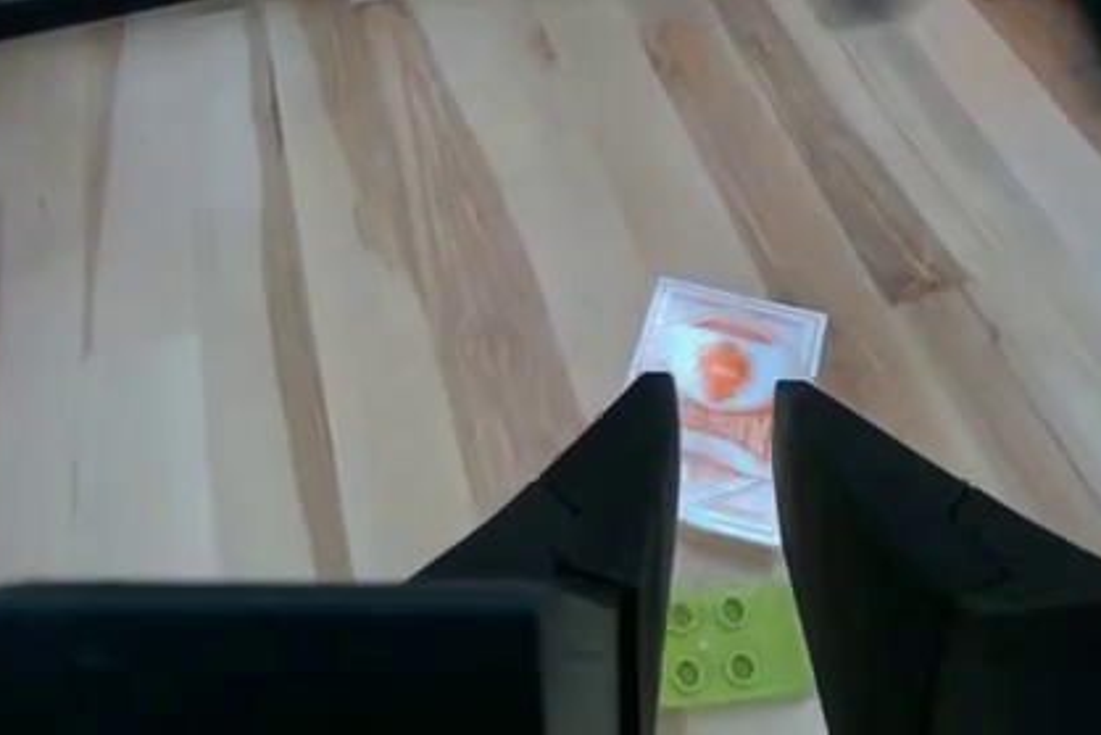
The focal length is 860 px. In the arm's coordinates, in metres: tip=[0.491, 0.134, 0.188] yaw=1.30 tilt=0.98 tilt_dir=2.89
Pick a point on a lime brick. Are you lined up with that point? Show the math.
Lime brick: at (730, 649)
Going straight down, the gripper lands at: (693, 672)
Error right in the picture ≈ 0.012 m
Error up in the picture ≈ 0.006 m
Picture right, in the arm's axes = (cos(yaw), sin(yaw)) = (cos(1.30), sin(1.30)) = (0.267, 0.964)
Picture up, in the arm's axes = (-sin(yaw), cos(yaw)) = (-0.964, 0.267)
Move = error right × picture right + error up × picture up = 0.012 × (0.267, 0.964) + 0.006 × (-0.964, 0.267) = (-0.003, 0.013) m
New position = tip + move = (0.491, 0.134) + (-0.003, 0.013) = (0.488, 0.147) m
Length of the move = √((-0.003)² + 0.013²) = 0.013 m
Lined up (within 0.02 m)? 0.013 < 0.02, so yes
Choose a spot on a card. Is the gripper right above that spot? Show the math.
Card: at (723, 399)
Going straight down, the gripper lands at: (693, 672)
Error right in the picture ≈ 0.013 m
Error up in the picture ≈ 0.089 m
Picture right, in the arm's axes = (cos(yaw), sin(yaw)) = (cos(1.30), sin(1.30)) = (0.267, 0.964)
Picture up, in the arm's axes = (-sin(yaw), cos(yaw)) = (-0.964, 0.267)
Move = error right × picture right + error up × picture up = 0.013 × (0.267, 0.964) + 0.089 × (-0.964, 0.267) = (-0.082, 0.036) m
New position = tip + move = (0.491, 0.134) + (-0.082, 0.036) = (0.409, 0.170) m
Length of the move = √((-0.082)² + 0.036²) = 0.090 m
Lined up (within 0.02 m)? 0.090 ≥ 0.02, so no
